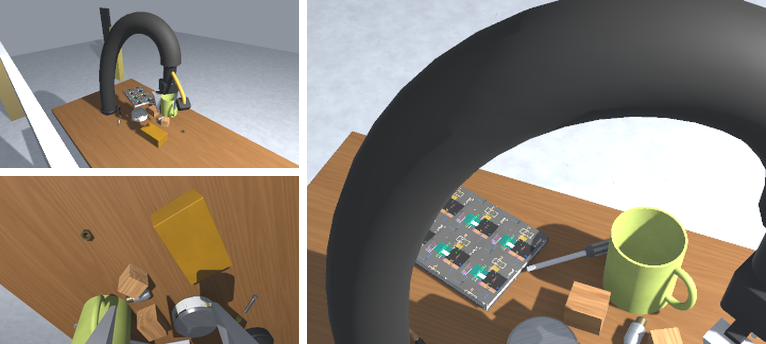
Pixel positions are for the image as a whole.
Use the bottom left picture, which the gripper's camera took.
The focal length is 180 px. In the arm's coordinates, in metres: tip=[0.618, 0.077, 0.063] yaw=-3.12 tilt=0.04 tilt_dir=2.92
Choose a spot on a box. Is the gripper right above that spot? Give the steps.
Box: pixel (191, 237)
Spot straight below the gripper: (150, 229)
Offset right in the picture ≈ 0.046 m
Offset up in the picture ≈ 0.007 m (measured in the arm's xy plane; from this camera angle, the point appears below the landing spot)
Picture right, in the arm's axes = (cos(yaw), sin(yaw)) = (cos(-3.12), sin(-3.12)) = (-1.000, -0.022)
Picture up, in the arm's axes = (-sin(yaw), cos(yaw)) = (0.022, -1.000)
Move = offset right × picture right + offset up × picture up = 0.046 × (-1.000, -0.022) + 0.007 × (0.022, -1.000) = (-0.046, -0.008) m
New position = tip + move = (0.618, 0.077) + (-0.046, -0.008) = (0.572, 0.069) m
Length of the move = √((-0.046)² + (-0.008)²) = 0.047 m
Lined up (within 0.02 m)? 0.047 ≥ 0.02, so no
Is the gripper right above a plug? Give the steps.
Plug: pixel (141, 297)
Spot straight below the gripper: (150, 229)
Offset right in the picture ≈ -0.020 m
Offset up in the picture ≈ -0.115 m
Picture right, in the arm's axes = (cos(yaw), sin(yaw)) = (cos(-3.12), sin(-3.12)) = (-1.000, -0.022)
Picture up, in the arm's axes = (-sin(yaw), cos(yaw)) = (0.022, -1.000)
Move = offset right × picture right + offset up × picture up = -0.020 × (-1.000, -0.022) + (-0.115) × (0.022, -1.000) = (0.017, 0.115) m
New position = tip + move = (0.618, 0.077) + (0.017, 0.115) = (0.635, 0.192) m
Length of the move = √(0.017² + 0.115²) = 0.116 m
Lined up (within 0.02 m)? 0.116 ≥ 0.02, so no
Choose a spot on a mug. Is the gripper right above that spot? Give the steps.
Mug: pixel (120, 321)
Spot straight below the gripper: (150, 229)
Offset right in the picture ≈ -0.056 m
Offset up in the picture ≈ -0.135 m
Picture right, in the arm's axes = (cos(yaw), sin(yaw)) = (cos(-3.12), sin(-3.12)) = (-1.000, -0.022)
Picture up, in the arm's axes = (-sin(yaw), cos(yaw)) = (0.022, -1.000)
Move = offset right × picture right + offset up × picture up = -0.056 × (-1.000, -0.022) + (-0.135) × (0.022, -1.000) = (0.053, 0.136) m
New position = tip + move = (0.618, 0.077) + (0.053, 0.136) = (0.671, 0.213) m
Length of the move = √(0.053² + 0.136²) = 0.146 m
Lined up (within 0.02 m)? 0.146 ≥ 0.02, so no
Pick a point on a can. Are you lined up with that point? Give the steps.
Can: pixel (193, 317)
Spot straight below the gripper: (150, 229)
Offset right in the picture ≈ 0.070 m
Offset up in the picture ≈ -0.154 m
Picture right, in the arm's axes = (cos(yaw), sin(yaw)) = (cos(-3.12), sin(-3.12)) = (-1.000, -0.022)
Picture up, in the arm's axes = (-sin(yaw), cos(yaw)) = (0.022, -1.000)
Move = offset right × picture right + offset up × picture up = 0.070 × (-1.000, -0.022) + (-0.154) × (0.022, -1.000) = (-0.073, 0.152) m
New position = tip + move = (0.618, 0.077) + (-0.073, 0.152) = (0.545, 0.229) m
Length of the move = √((-0.073)² + 0.152²) = 0.169 m
Lined up (within 0.02 m)? 0.169 ≥ 0.02, so no
